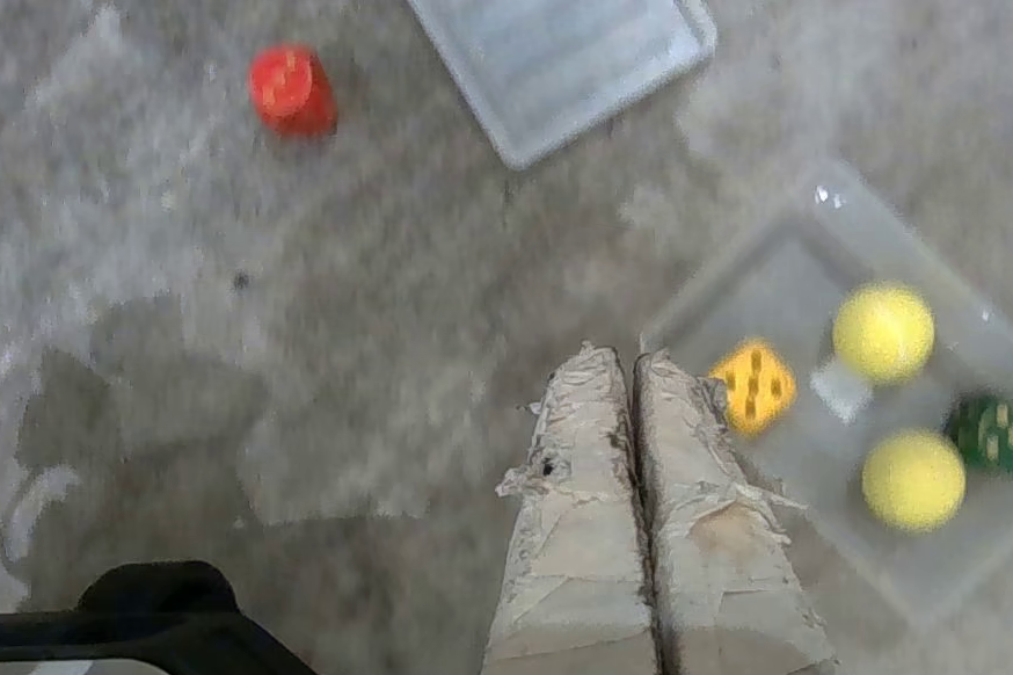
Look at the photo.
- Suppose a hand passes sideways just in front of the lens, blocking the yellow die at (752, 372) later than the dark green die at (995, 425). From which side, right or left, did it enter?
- Right.
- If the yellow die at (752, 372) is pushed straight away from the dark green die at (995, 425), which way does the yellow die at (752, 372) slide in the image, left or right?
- Left.
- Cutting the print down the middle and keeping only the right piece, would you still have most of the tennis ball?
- Yes.
